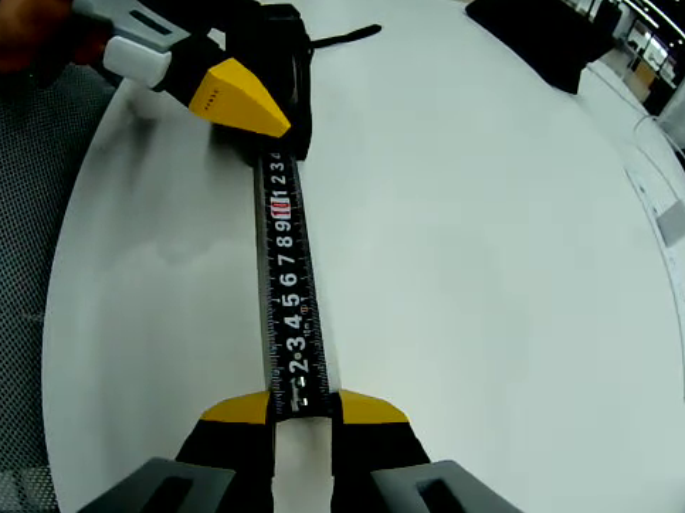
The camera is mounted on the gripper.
Q1. Does this frame include the numbered blade? True or false?
A1. True.

Q2. Estimate depth: the spot at x=416, y=77. Use a full sentence.
A2. The distance between the lens and the spot at x=416, y=77 is 23.4cm.

Q3. Looking at this photo, what's the depth of the spot at x=75, y=220? Use a full sentence.
A3. The distance from the camera to the spot at x=75, y=220 comes out to 15.0cm.

